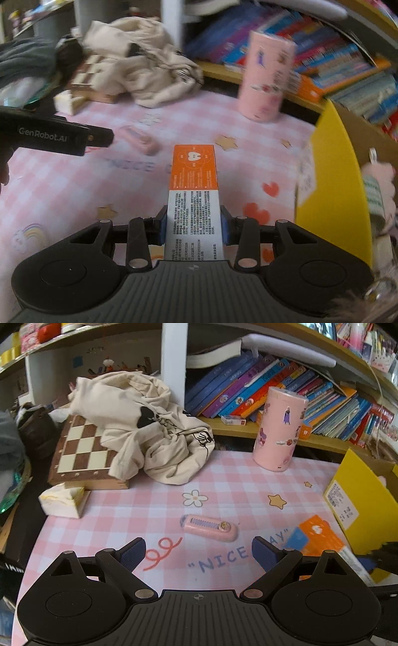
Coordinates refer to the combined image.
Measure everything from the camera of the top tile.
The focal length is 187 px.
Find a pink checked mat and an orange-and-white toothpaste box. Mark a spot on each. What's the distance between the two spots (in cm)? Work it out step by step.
Pink checked mat: pixel (74, 186), depth: about 22.3 cm
Orange-and-white toothpaste box: pixel (193, 191), depth: about 13.2 cm
Gap in the image plane: about 16.6 cm
Depth gap = 22.3 - 13.2 = 9.1 cm
Distance = sqrt(gap in the image plane^2 + depth gap^2) = sqrt(16.6^2 + 9.1^2) = 18.9 cm
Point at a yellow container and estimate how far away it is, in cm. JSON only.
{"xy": [330, 174], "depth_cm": 14.7}
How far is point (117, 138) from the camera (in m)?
0.289
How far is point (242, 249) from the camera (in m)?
0.064
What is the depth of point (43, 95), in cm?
34.5
